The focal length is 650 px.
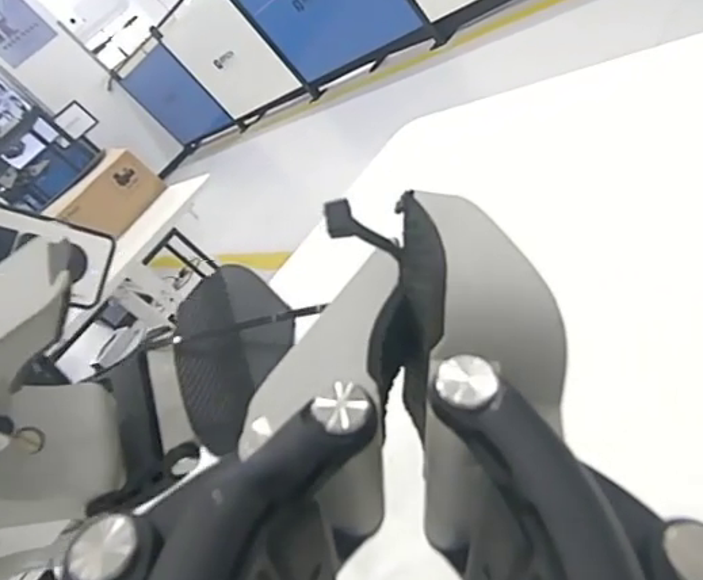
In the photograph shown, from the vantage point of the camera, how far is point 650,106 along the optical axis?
1.325ft

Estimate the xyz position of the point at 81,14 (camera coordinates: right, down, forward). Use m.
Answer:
(-2.274, -2.439, 5.406)

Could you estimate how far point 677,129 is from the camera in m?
0.368

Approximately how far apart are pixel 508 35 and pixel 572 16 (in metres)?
0.352

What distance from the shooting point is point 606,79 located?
471 mm

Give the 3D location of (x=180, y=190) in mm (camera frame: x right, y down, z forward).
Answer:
(-425, -276, 1656)

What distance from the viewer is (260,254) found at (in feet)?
8.581

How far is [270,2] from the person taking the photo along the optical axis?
3508mm

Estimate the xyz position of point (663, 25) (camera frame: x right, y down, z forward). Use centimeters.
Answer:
(95.7, -80.5, 168.5)

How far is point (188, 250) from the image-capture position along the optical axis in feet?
7.843

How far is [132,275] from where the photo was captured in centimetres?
154.5

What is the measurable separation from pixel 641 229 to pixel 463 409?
30.0cm

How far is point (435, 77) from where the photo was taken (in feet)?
8.839

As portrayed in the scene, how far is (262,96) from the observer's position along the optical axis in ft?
13.901

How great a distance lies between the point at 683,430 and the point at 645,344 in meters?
0.051
